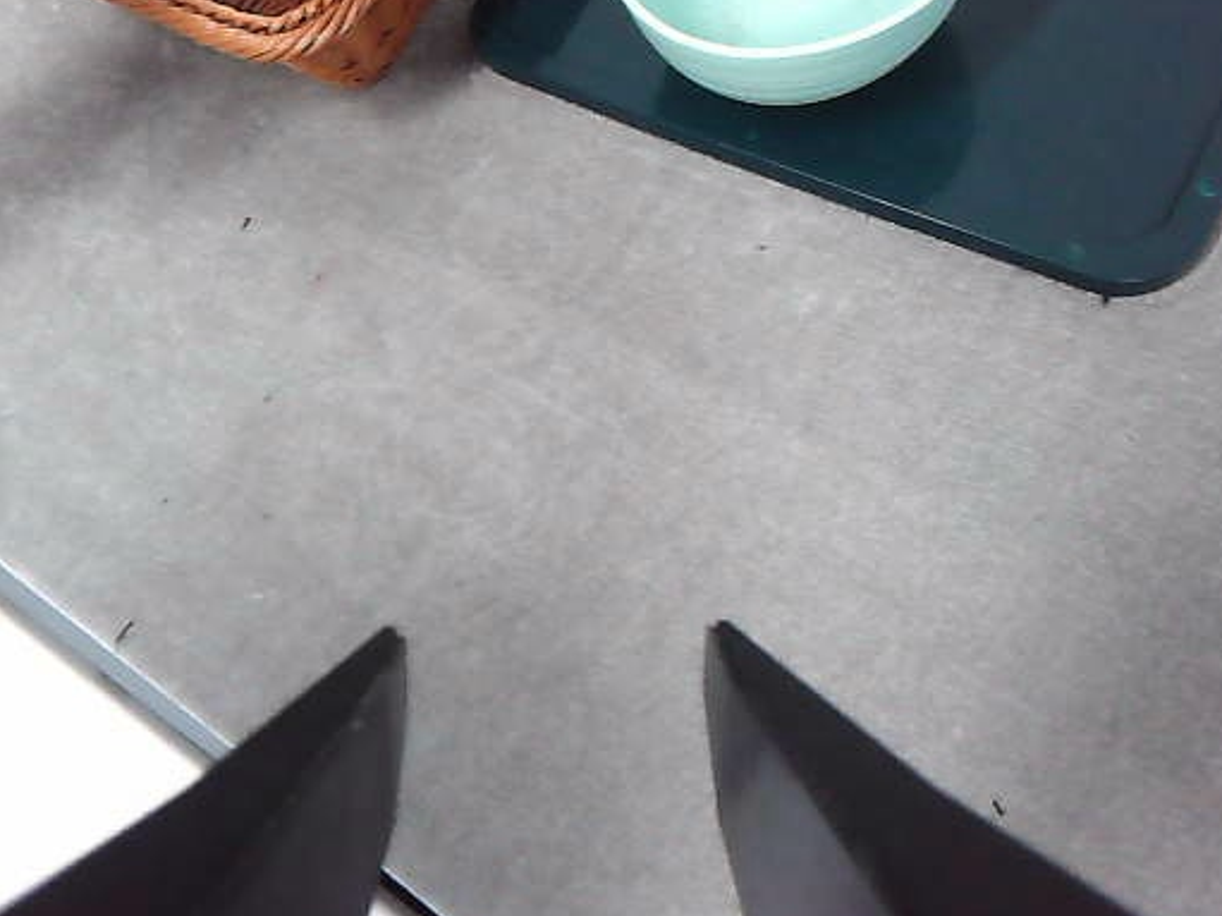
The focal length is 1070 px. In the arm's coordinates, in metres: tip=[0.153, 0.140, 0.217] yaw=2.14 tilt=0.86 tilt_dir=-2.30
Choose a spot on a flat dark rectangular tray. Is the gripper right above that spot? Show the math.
Flat dark rectangular tray: pixel (1106, 99)
Spot straight below the gripper: (769, 815)
Offset right in the picture ≈ 0.124 m
Offset up in the picture ≈ 0.209 m
Picture right, in the arm's axes = (cos(yaw), sin(yaw)) = (cos(2.14), sin(2.14)) = (-0.539, 0.842)
Picture up, in the arm's axes = (-sin(yaw), cos(yaw)) = (-0.842, -0.539)
Move = offset right · picture right + offset up · picture up = 0.124 · (-0.539, 0.842) + 0.209 · (-0.842, -0.539) = (-0.243, -0.008) m
New position = tip + move = (0.153, 0.140) + (-0.243, -0.008) = (-0.090, 0.132) m
Length of the move = √((-0.243)² + (-0.008)²) = 0.243 m
Lined up (within 0.02 m)? 0.243 ≥ 0.02, so no
